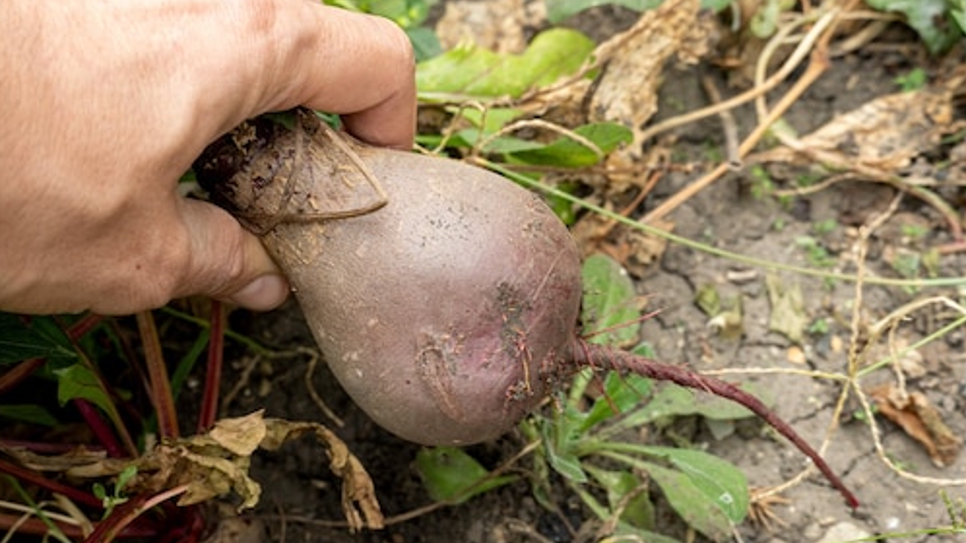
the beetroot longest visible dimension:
18 centimetres
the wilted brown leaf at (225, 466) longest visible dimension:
9 centimetres
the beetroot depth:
39 centimetres
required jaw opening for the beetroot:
6 centimetres
